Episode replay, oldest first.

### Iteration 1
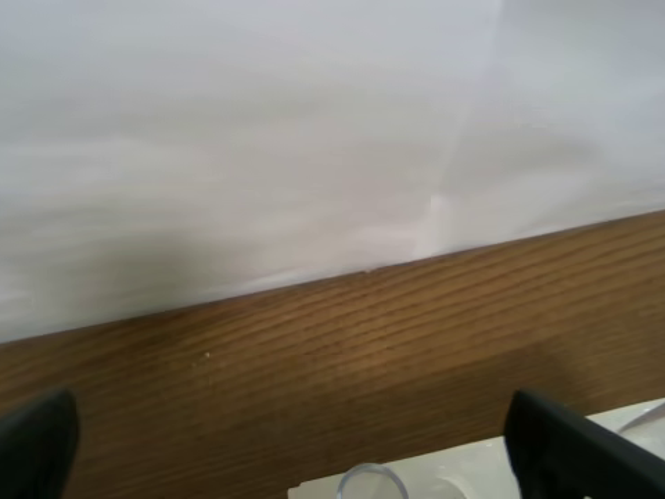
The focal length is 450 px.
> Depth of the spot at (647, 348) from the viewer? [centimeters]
roughly 28.8 cm

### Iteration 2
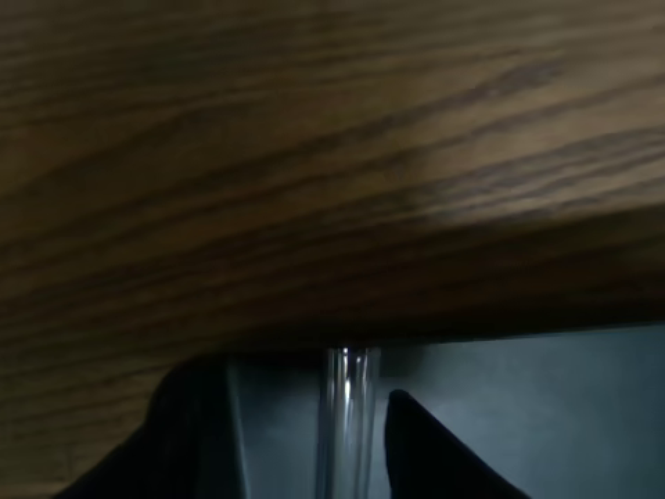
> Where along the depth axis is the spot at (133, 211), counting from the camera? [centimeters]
roughly 14.2 cm
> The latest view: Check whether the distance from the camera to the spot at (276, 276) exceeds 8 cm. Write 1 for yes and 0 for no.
1

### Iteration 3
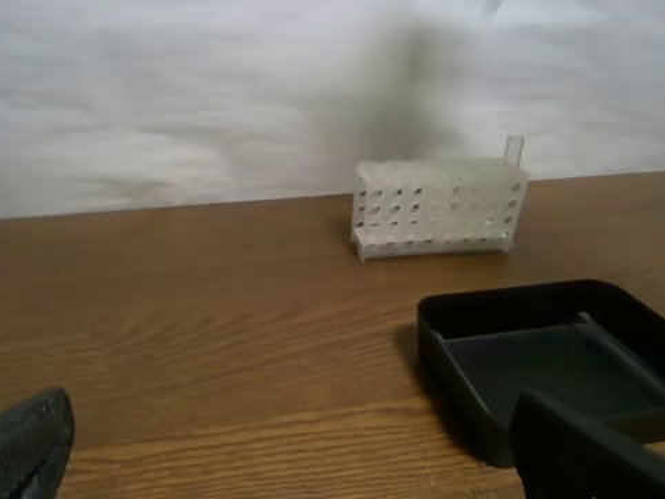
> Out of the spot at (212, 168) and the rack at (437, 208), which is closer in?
the rack at (437, 208)
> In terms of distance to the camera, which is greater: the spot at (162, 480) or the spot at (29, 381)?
the spot at (29, 381)
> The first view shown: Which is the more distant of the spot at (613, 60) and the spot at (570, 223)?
the spot at (570, 223)
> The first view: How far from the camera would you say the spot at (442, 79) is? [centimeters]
roughly 22.0 cm
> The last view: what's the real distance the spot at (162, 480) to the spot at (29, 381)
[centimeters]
roughly 14.6 cm
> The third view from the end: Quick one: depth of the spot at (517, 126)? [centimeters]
roughly 26.0 cm
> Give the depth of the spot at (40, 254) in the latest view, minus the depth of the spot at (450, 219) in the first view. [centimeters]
17.5 cm
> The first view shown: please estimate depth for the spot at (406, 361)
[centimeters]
roughly 27.0 cm
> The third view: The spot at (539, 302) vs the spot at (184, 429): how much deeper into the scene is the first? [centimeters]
roughly 10.0 cm
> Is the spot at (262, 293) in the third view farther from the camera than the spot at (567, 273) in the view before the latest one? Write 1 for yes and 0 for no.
1
